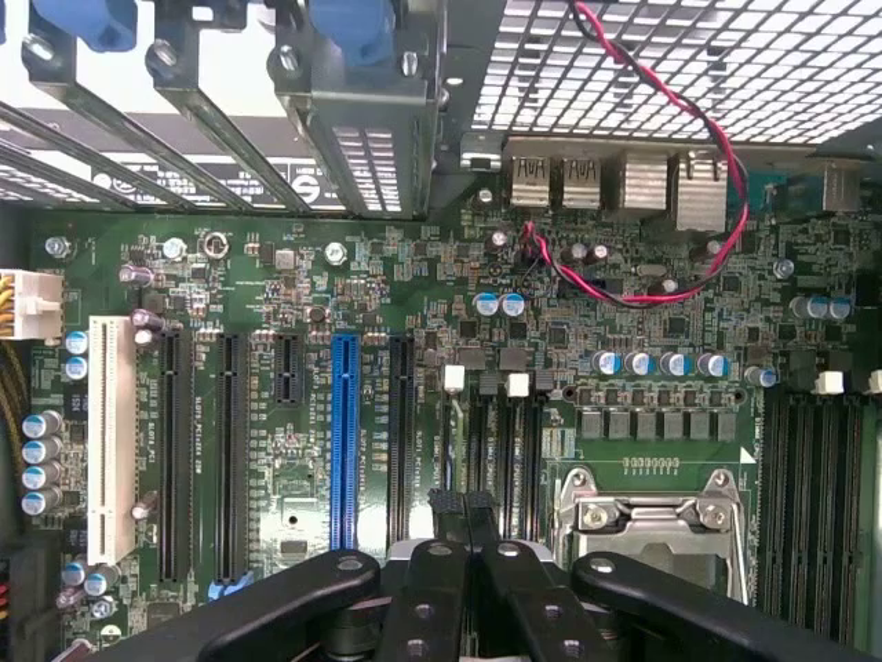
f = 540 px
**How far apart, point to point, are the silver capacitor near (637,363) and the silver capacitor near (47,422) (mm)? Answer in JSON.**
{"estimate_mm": 213}

